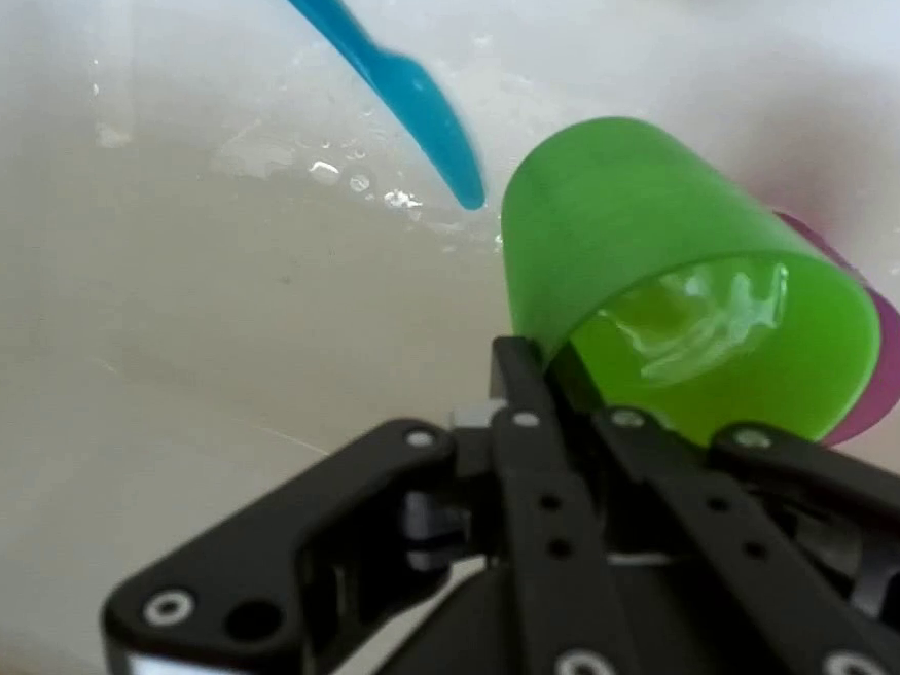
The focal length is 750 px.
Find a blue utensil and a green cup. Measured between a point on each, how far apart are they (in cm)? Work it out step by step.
Blue utensil: pixel (387, 68), depth ≈ 32.5 cm
Green cup: pixel (613, 201), depth ≈ 16.8 cm
Offset across the image ≈ 9.4 cm
Depth offset = 32.5 - 16.8 = 15.7 cm
Distance = √(offset across the image² + depth offset²) = √(9.4² + 15.7²) = 18.3 cm
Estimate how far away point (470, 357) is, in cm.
39.3
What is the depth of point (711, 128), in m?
0.310
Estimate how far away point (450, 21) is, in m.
0.312
